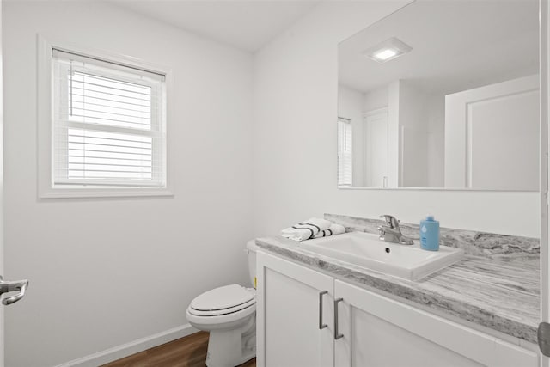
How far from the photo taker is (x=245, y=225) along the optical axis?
2455mm

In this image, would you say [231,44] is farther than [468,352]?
Yes

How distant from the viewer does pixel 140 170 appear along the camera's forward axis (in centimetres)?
199

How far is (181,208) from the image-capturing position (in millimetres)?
2107

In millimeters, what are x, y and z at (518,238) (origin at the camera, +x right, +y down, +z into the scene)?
(936, 211, 1025)

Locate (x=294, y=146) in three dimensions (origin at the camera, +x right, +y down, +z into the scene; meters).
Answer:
(0.15, -0.28, 2.05)

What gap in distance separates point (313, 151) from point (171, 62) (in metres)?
1.30

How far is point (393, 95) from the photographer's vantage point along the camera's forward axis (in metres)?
1.47

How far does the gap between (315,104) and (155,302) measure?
6.13ft

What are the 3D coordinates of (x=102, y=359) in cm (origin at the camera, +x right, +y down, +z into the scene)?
(-114, 117, 177)

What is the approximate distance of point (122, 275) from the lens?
1867 mm

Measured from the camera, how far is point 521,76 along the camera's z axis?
1048mm

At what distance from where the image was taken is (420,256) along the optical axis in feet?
3.66

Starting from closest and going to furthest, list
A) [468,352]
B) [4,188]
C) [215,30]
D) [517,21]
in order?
[468,352], [517,21], [4,188], [215,30]

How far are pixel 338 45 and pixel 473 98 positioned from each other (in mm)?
858

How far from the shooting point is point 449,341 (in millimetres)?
705

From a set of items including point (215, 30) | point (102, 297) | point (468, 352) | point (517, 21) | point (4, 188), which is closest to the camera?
point (468, 352)

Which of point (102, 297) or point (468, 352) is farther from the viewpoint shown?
point (102, 297)

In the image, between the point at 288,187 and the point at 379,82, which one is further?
the point at 288,187

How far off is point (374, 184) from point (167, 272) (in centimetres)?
163

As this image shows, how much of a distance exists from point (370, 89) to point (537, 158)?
0.85 meters

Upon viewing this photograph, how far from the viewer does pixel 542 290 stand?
428 mm

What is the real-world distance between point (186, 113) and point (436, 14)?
173 centimetres
